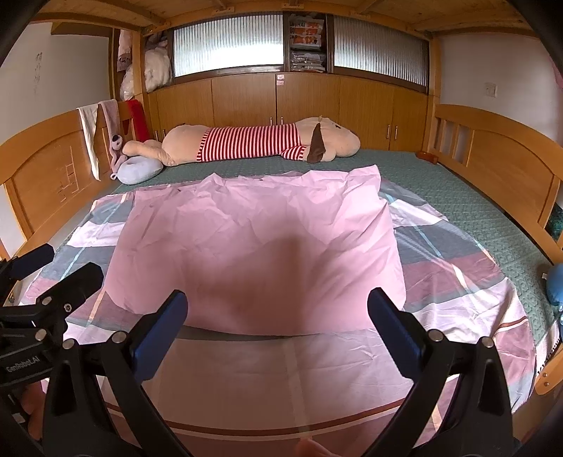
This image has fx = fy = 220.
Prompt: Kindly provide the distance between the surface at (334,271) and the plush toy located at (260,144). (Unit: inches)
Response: 35 inches.

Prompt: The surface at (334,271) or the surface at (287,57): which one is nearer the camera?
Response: The surface at (334,271).

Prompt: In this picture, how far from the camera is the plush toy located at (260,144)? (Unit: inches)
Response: 40 inches.

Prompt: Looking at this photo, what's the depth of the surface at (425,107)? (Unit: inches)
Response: 42 inches.

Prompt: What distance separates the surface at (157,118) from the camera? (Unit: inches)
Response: 44 inches.

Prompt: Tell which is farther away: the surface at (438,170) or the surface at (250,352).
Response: The surface at (438,170).

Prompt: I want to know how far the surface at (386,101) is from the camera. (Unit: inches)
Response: 42 inches.

